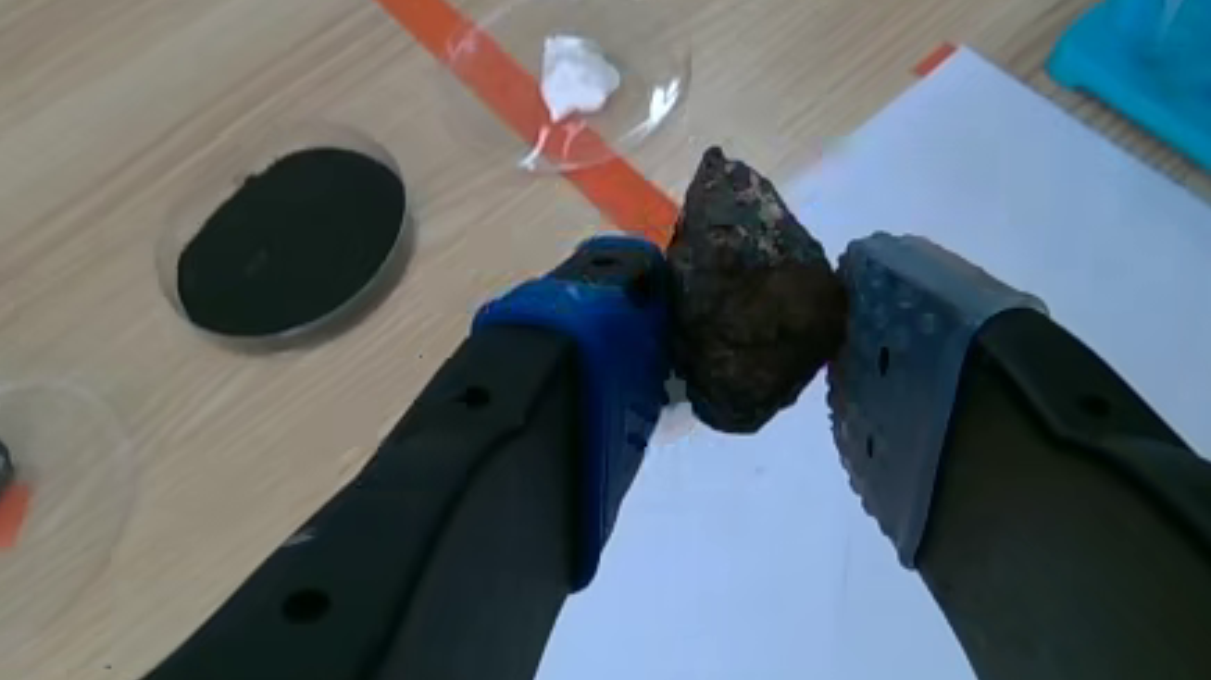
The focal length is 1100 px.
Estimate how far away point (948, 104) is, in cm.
36.7
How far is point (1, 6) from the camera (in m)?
0.447
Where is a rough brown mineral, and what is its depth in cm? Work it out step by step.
Location: (759, 303)
Edge pixels: (670, 341), (806, 231)
Apparent size = sqrt((806 - 670)^2 + (341 - 231)^2) = 175 px
Actual size ≈ 2.1 cm
Distance = focal length * actual size / apparent size = 1100 * 2.1 / 175 = 13.2 cm
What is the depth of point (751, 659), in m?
0.281
